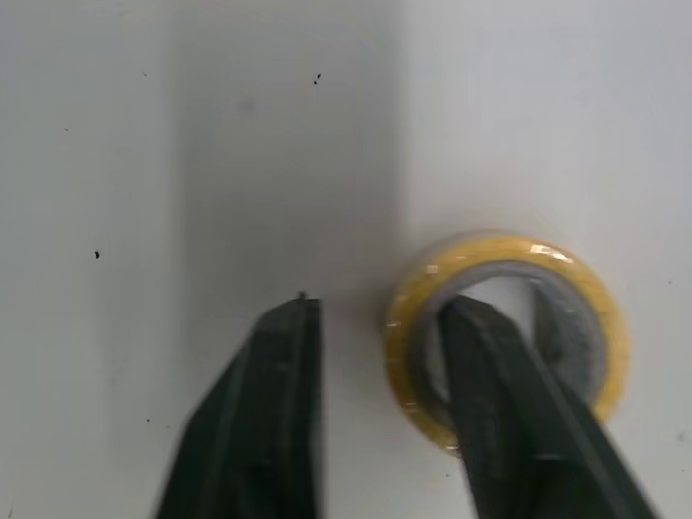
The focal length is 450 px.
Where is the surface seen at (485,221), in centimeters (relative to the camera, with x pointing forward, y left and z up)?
(10.7, -3.3, 0.9)

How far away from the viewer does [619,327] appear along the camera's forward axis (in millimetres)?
91

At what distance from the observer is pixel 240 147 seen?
105mm

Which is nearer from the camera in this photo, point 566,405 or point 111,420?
point 566,405

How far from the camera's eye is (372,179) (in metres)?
0.11

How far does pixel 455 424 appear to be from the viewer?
85mm

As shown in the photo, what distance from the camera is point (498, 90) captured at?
0.338 ft

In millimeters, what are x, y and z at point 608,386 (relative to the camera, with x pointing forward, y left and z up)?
(93, -53, -26)

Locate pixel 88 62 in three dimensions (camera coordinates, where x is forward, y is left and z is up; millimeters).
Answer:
(103, 59, 45)

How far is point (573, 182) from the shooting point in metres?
0.10

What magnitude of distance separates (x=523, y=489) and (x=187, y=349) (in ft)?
0.27

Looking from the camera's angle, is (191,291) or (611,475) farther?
(191,291)

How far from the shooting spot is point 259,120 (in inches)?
4.10

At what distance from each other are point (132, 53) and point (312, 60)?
4.1 centimetres

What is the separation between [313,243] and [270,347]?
40mm

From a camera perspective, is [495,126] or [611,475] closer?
[611,475]

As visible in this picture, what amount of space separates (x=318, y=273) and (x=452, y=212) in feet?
0.11

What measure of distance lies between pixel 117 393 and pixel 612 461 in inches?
4.23

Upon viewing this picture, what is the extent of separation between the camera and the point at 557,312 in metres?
0.10

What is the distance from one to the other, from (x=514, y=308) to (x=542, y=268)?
1.6 cm

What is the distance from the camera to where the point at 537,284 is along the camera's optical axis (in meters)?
0.09
